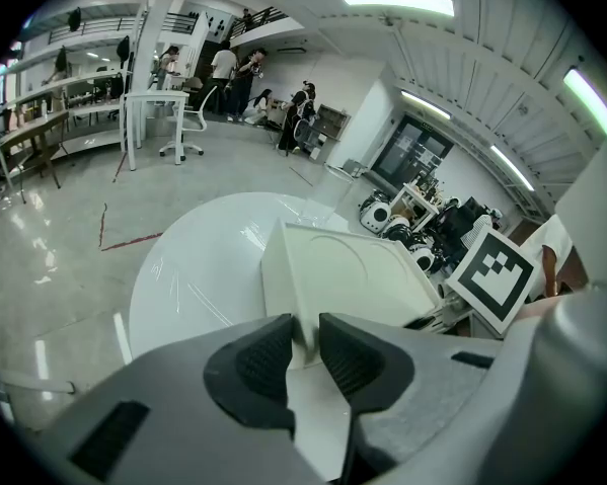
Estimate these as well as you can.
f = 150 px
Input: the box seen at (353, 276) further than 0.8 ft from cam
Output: Nope.
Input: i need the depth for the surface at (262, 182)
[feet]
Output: 5.9 ft.
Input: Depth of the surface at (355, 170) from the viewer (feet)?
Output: 12.6 ft.
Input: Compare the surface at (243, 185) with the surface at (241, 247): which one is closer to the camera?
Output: The surface at (241, 247).
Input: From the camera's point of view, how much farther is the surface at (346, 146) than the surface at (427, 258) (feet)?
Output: 6.2 ft.
